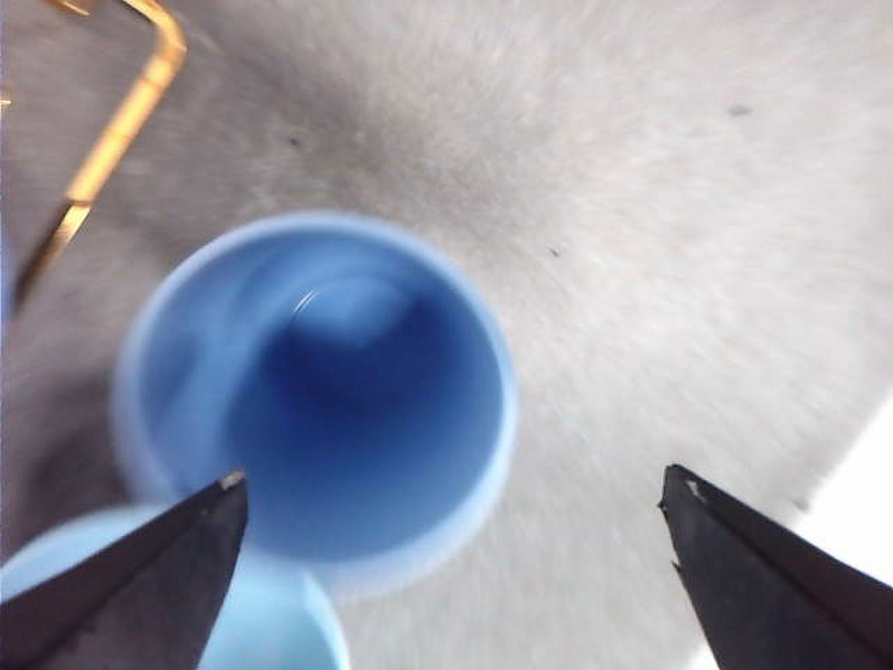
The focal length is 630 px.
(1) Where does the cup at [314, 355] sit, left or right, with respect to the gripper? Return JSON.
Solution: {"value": "left"}
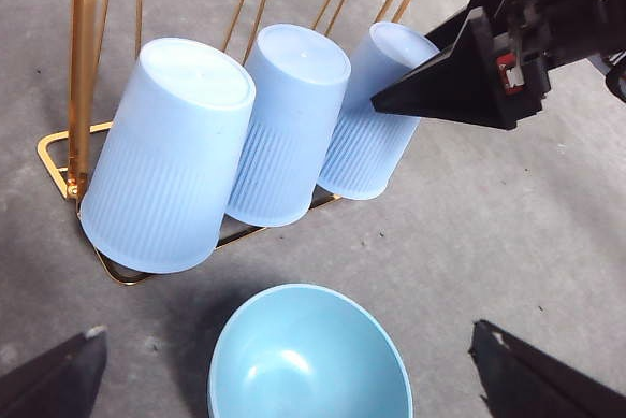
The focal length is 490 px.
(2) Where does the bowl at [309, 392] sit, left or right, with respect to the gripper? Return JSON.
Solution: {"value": "right"}
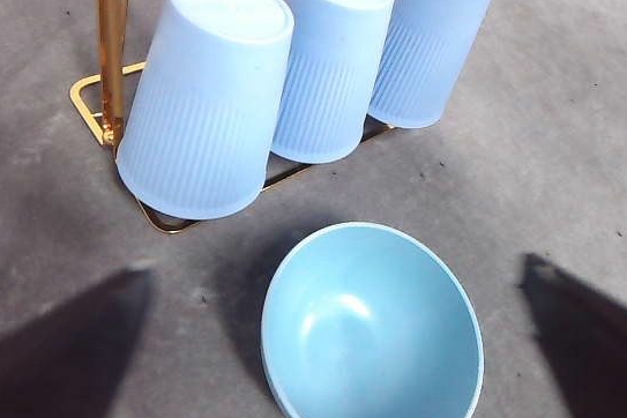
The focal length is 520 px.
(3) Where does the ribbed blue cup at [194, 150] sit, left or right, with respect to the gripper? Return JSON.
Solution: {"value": "left"}
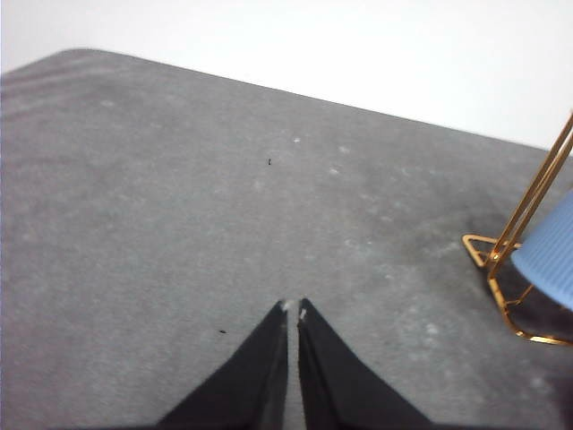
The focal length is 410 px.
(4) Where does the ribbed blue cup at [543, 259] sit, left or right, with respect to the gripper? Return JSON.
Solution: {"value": "right"}
